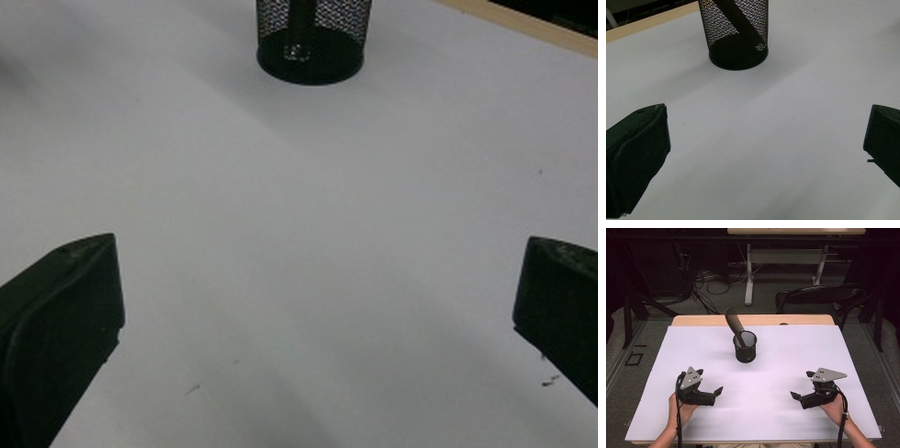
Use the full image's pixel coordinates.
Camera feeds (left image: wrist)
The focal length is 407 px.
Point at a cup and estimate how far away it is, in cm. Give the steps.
Location: (313, 34)
Endpoints: (258, 43), (365, 43)
Size in the image = 365 - 258 = 107 px
Real size ≈ 7.6 cm
Depth = focal length · real size / size in the image = 407 · 7.6 / 107 = 28.9 cm
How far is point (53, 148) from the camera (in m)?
0.245
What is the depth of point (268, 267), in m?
0.190
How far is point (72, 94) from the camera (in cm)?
28.2
